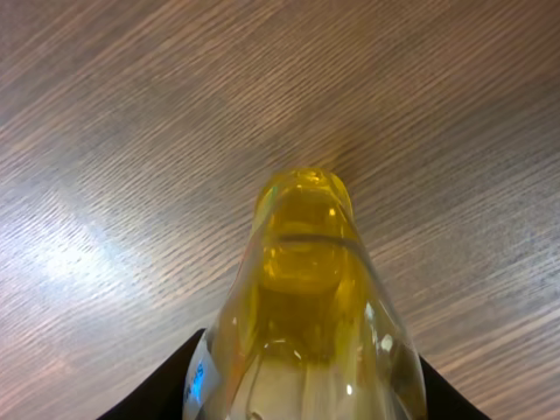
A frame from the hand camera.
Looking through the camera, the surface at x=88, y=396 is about 260 mm away.
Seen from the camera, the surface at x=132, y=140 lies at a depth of 222 mm.
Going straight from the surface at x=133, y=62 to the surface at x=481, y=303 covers 241 mm.
